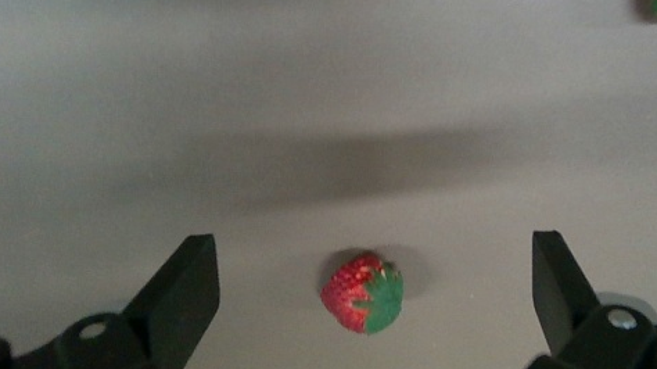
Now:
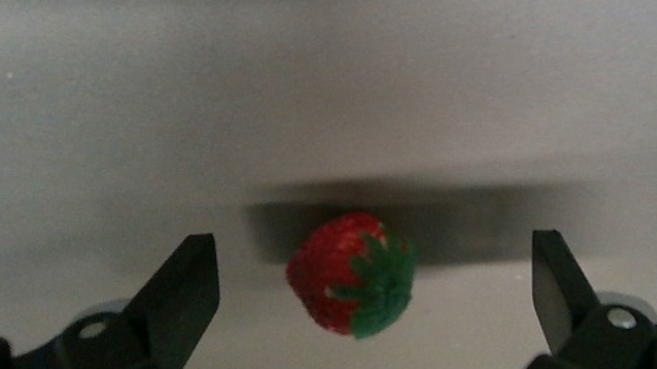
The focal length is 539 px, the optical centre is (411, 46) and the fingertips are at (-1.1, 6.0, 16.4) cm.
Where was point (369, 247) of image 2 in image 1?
[376, 278]
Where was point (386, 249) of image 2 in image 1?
[387, 279]
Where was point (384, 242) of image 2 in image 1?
[385, 274]
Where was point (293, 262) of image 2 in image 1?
[329, 289]
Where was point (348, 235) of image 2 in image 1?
[361, 270]
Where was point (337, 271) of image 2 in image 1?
[354, 293]
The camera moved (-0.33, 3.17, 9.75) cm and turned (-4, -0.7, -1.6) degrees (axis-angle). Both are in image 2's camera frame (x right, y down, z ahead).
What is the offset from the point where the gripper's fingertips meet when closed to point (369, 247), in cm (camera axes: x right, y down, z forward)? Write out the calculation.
Match in image 1: (376, 278)
Lens distortion: small, but the point shifts too little to triangulate reliably
Depth by eye ~ 14.4 cm
Right of the camera = (x - centre x) * depth / focal length = (369 - 411) * 14.4 / 539 = -1.1 cm
Down from the camera = (y - centre y) * depth / focal length = (247 - 46) * 14.4 / 539 = 5.4 cm
From the fingertips = (right, down, depth) - fingertips = (-1.1, 5.4, 14.4) - (-1.1, 6.0, 16.4) = (0.0, -0.6, -2.0) cm
Would the fingertips close on that exact spot? yes
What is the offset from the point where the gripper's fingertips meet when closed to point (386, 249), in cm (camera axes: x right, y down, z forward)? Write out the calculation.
Match in image 1: (387, 279)
Lens distortion: small, but the point shifts too little to triangulate reliably
Depth by eye ~ 14.6 cm
Right of the camera = (x - centre x) * depth / focal length = (386 - 411) * 14.6 / 539 = -0.7 cm
Down from the camera = (y - centre y) * depth / focal length = (249 - 46) * 14.6 / 539 = 5.5 cm
From the fingertips = (right, down, depth) - fingertips = (-0.7, 5.5, 14.6) - (-1.1, 6.0, 16.4) = (0.4, -0.5, -1.8) cm
Would the fingertips close on that exact spot? yes
